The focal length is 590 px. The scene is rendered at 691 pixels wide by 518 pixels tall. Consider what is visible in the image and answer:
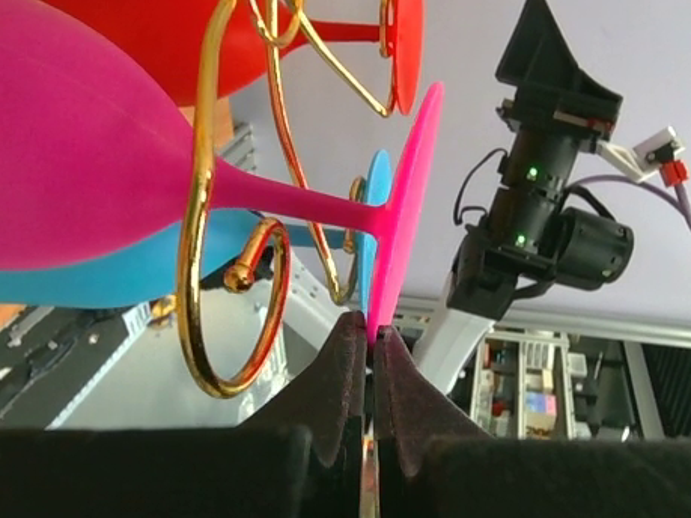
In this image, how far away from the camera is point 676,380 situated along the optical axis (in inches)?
161.15

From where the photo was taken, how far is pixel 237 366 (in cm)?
96.7

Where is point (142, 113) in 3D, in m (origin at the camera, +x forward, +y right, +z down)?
(0.140, -0.048, -0.034)

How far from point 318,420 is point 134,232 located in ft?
0.293

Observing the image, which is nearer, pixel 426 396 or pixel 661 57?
pixel 426 396

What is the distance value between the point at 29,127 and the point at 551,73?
1.397ft

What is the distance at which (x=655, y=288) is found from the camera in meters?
0.886

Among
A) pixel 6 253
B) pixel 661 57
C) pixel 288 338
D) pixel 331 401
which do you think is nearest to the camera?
pixel 331 401

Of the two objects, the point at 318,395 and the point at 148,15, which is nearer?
the point at 318,395

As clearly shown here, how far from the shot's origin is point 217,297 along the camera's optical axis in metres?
0.877

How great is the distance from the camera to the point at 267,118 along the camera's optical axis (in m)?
0.916

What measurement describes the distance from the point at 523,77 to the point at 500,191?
0.333 feet

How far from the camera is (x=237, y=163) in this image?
89.9cm

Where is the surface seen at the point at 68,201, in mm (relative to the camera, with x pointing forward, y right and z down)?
(141, -66, -14)

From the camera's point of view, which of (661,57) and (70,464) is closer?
(70,464)

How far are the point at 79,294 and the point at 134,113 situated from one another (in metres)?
0.134

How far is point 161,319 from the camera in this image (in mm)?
732

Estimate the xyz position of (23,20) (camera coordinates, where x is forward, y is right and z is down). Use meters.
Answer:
(0.132, -0.072, -0.053)

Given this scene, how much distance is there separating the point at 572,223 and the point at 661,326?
0.522 metres

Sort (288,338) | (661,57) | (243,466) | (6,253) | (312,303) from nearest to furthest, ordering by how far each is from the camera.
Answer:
1. (243,466)
2. (6,253)
3. (312,303)
4. (661,57)
5. (288,338)

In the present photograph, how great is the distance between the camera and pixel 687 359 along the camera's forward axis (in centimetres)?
396.7

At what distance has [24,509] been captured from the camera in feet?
0.105

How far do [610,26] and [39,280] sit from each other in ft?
2.389
